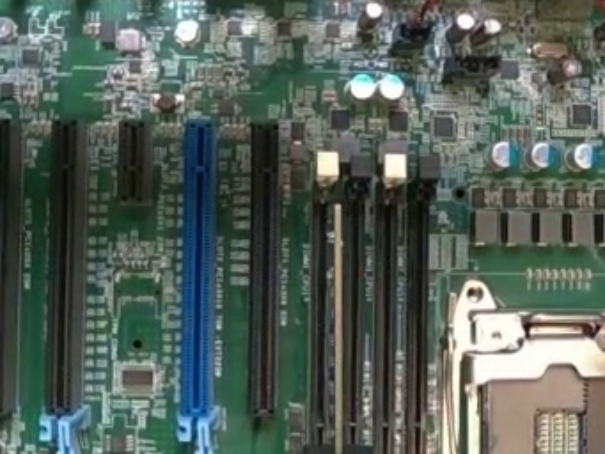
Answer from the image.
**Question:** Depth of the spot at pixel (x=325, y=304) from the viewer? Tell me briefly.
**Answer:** 22.3 centimeters from the camera.

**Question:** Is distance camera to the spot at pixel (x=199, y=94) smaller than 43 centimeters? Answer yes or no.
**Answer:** yes

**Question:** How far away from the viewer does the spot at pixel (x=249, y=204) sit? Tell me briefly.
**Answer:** Somewhere near 22.3 centimeters.

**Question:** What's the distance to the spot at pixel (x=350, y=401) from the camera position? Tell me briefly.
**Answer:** 22.3 centimeters.

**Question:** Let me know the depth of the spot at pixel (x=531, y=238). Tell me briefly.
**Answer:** That's 22.6 centimeters.

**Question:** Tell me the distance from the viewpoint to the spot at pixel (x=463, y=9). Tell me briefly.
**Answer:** Maybe 22.8 centimeters.

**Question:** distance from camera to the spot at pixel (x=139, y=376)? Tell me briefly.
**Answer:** It's about 22.1 centimeters away.

